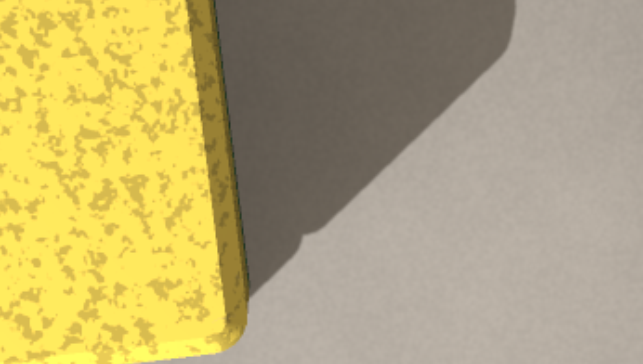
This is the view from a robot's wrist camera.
Question: how far away is pixel <190, 62> from the camera in this shot
1: 673 mm
2: 152 mm
3: 410 mm
4: 250 mm
Answer: 2

Question: What's the distance to pixel <4, 82> from the camera position?
1: 232 mm
2: 152 mm
Answer: 2

Question: Guess how far pixel <214, 285> is from the lens.
1: 153 mm
2: 255 mm
Answer: 1

Question: Looking at this photo, what's the depth of pixel <170, 86>?
1: 43 mm
2: 152 mm
3: 81 mm
Answer: 2

Question: Please report the distance between the lens and pixel <638, 251>.
1: 181 mm
2: 104 mm
3: 60 mm
Answer: 1

